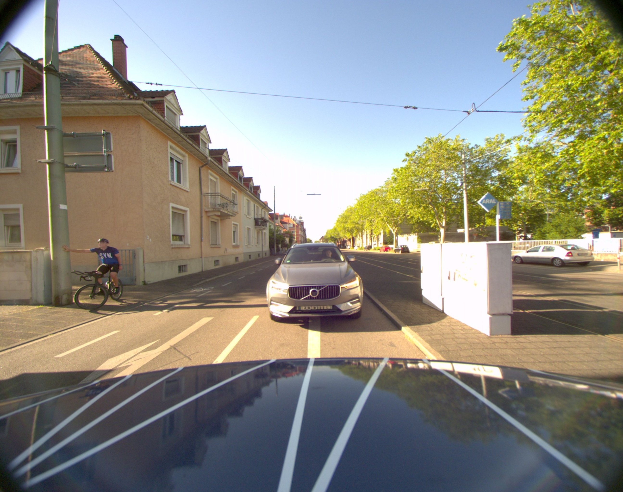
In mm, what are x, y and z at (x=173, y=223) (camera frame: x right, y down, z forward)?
(-7397, -1335, 11645)

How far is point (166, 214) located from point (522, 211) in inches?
2196

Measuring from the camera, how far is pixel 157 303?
7197 millimetres

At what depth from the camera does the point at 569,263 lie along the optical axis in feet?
43.4

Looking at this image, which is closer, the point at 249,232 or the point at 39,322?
the point at 39,322

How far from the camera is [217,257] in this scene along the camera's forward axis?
1630 centimetres

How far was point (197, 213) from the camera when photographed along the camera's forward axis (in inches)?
537

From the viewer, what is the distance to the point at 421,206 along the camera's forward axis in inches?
1321

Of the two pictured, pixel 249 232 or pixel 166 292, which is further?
pixel 249 232

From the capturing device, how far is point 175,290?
910 cm

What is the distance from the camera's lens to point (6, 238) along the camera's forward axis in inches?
376

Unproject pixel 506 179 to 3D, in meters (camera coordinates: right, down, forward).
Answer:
(21.02, -7.48, 23.76)

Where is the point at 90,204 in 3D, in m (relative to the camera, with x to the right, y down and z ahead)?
(-9.33, -1.83, 9.20)

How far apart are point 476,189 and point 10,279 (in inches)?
1354

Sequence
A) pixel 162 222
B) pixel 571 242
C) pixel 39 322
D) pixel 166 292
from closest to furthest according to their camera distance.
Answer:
pixel 39 322 → pixel 166 292 → pixel 162 222 → pixel 571 242

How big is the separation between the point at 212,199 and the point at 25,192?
27.8 ft

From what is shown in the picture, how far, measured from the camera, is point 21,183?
30.2 ft

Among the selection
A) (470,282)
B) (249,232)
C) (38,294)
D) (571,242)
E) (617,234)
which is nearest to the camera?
(470,282)

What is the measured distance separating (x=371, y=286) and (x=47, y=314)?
9.39m

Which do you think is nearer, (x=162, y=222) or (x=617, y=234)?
(x=162, y=222)

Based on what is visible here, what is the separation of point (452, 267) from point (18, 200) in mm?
16023

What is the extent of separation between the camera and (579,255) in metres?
13.1

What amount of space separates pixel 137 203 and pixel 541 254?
23500mm
